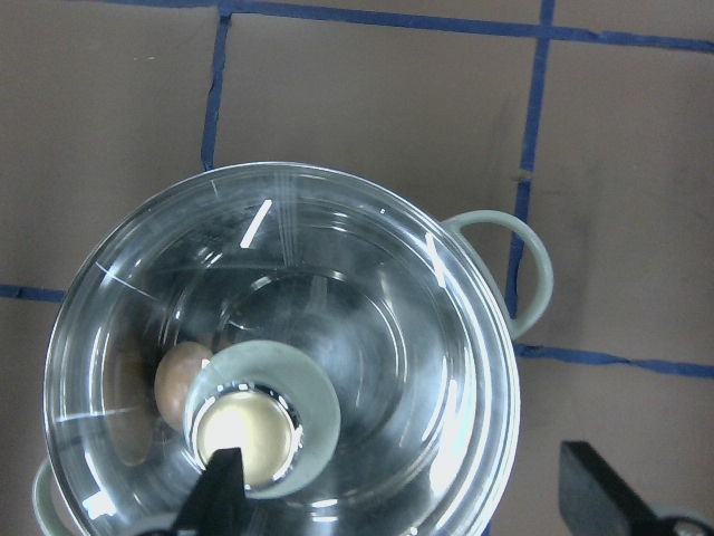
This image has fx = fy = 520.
Where along the depth axis is pixel [465, 399], counting from the camera? (Unit: centimetres) Leave out the unit.
28

Pixel [29, 418] vs pixel [509, 341]: is the first one farther from the camera? (Y/N)
Y.

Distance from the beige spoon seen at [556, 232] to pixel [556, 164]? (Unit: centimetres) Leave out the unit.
Not in the image.

